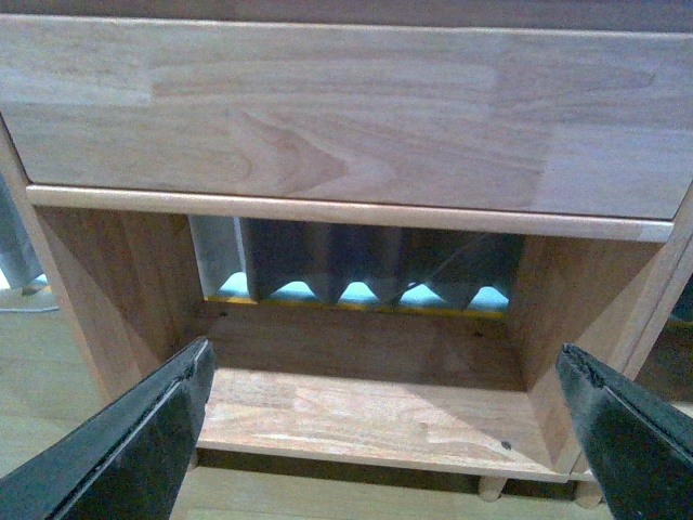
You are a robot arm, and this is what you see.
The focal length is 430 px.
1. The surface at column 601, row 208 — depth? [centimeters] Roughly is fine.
About 35 centimeters from the camera.
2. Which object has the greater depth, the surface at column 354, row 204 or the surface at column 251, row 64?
My answer is the surface at column 354, row 204.
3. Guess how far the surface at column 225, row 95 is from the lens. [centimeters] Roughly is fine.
The surface at column 225, row 95 sits about 33 centimeters away.
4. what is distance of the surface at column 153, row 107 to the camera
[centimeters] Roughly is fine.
The depth is 34 centimeters.
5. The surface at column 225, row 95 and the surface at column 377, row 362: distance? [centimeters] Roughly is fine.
Roughly 50 centimeters in a straight line.
